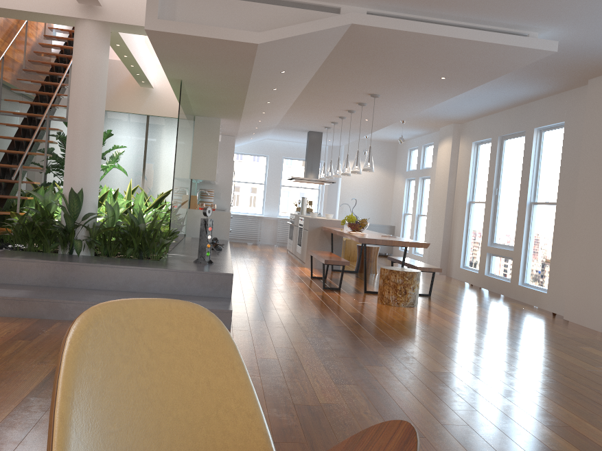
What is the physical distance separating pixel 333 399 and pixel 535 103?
626 centimetres

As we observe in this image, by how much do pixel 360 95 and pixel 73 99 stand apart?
365 cm

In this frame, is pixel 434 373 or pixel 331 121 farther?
pixel 331 121

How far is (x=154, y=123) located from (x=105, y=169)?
4.35ft

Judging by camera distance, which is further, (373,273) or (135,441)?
(373,273)

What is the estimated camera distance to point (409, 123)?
11.2m

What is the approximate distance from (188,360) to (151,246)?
4404 millimetres

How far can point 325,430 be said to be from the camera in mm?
2808

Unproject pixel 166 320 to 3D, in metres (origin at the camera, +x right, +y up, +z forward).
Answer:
(-0.36, -0.26, 1.65)

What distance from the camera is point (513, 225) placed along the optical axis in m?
8.63

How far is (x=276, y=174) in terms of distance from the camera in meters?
14.8

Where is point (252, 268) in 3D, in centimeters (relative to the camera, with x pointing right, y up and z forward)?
(-74, -65, 935)

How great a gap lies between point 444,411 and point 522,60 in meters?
3.63

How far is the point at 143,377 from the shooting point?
1550 mm

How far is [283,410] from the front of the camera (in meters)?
3.03

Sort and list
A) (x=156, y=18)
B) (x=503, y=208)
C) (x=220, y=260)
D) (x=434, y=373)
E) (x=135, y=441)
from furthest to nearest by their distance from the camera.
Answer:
(x=503, y=208)
(x=220, y=260)
(x=156, y=18)
(x=434, y=373)
(x=135, y=441)

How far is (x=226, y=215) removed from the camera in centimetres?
967

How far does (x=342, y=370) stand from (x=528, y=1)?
10.1ft

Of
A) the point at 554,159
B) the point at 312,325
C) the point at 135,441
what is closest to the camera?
the point at 135,441

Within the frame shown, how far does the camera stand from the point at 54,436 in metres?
1.33

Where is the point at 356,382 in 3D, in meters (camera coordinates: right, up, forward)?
(0.33, -0.94, 3.62)

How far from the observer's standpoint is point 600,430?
3105 mm

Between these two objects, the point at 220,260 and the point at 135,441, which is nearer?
the point at 135,441
